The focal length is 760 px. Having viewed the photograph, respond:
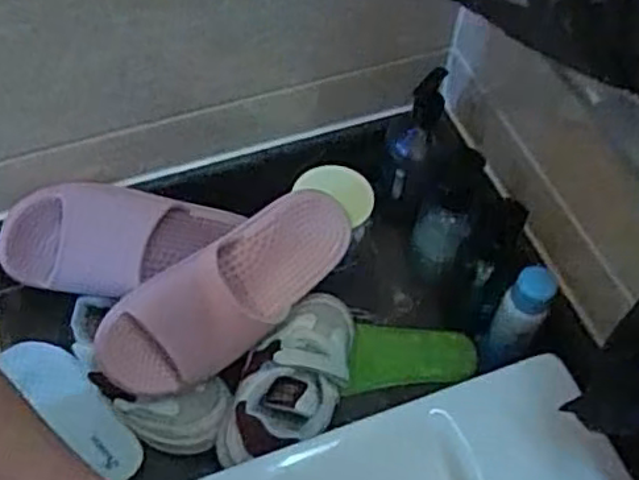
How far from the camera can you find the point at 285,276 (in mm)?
694

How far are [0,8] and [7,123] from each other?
117 mm

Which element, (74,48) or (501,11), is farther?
(74,48)

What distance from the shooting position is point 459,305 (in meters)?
0.737

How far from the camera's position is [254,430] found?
62.7 centimetres

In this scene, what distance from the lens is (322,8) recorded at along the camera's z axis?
625 mm

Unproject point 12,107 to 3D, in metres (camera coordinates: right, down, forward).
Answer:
(-0.245, -0.106, 0.609)

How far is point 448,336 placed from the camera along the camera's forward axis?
745 mm

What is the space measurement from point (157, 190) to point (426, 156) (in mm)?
259

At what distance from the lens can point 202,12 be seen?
0.584 metres

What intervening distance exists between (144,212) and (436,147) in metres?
0.279

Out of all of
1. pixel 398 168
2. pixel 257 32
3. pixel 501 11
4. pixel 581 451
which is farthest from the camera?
pixel 398 168

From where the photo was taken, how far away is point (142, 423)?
2.200ft

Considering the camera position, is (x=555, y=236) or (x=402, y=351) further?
(x=402, y=351)

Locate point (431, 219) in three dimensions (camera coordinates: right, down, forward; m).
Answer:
(0.108, -0.020, 0.736)

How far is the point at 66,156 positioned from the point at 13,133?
50mm

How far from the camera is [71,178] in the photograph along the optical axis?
27.08 inches

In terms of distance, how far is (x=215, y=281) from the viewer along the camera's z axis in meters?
0.624

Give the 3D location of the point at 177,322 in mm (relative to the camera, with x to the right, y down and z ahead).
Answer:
(-117, 68, 627)

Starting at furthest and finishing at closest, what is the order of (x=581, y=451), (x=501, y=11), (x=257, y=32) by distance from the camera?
(x=257, y=32) → (x=581, y=451) → (x=501, y=11)

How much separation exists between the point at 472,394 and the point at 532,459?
0.210 feet

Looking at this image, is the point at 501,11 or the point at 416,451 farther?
the point at 416,451

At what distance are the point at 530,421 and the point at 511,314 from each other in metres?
0.125
